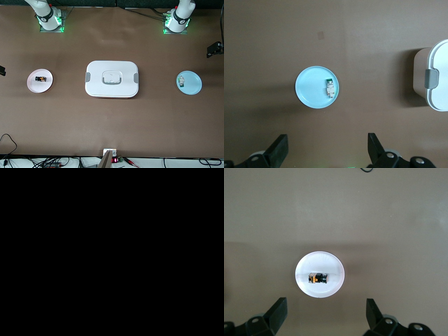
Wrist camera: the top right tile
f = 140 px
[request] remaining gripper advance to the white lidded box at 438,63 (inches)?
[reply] About 10.8 in, forward only.
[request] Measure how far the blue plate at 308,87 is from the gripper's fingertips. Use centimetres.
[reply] I'd put it at 44.2 cm.
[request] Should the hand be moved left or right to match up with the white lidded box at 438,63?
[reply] right
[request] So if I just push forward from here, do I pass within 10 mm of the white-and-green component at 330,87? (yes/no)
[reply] No.
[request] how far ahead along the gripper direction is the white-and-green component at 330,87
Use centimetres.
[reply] Estimated 39.8 cm.
